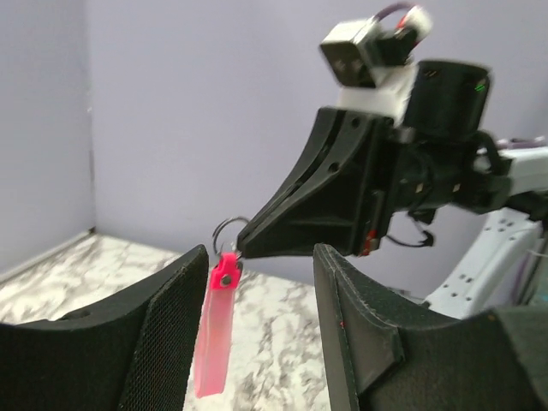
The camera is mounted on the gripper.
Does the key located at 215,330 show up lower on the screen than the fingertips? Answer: yes
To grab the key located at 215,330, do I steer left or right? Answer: left
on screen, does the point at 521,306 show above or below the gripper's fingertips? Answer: below
